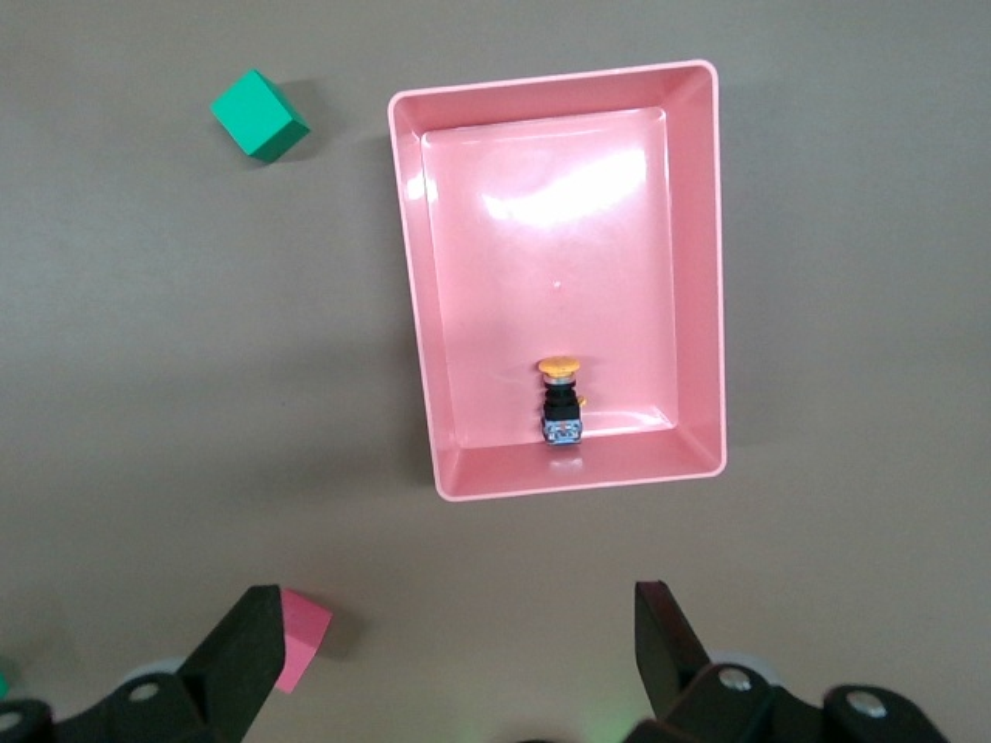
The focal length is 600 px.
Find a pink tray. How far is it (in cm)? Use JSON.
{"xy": [559, 197], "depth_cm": 53.8}
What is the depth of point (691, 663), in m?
0.113
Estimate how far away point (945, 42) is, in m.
0.509
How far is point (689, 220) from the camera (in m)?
0.499
